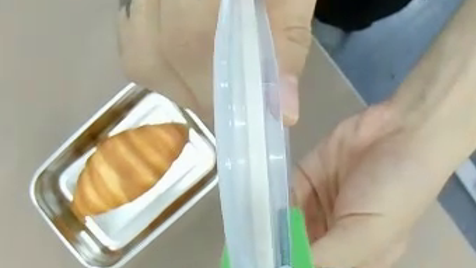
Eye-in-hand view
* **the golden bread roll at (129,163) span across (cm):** 6.5
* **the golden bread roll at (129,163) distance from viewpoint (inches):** 19.3
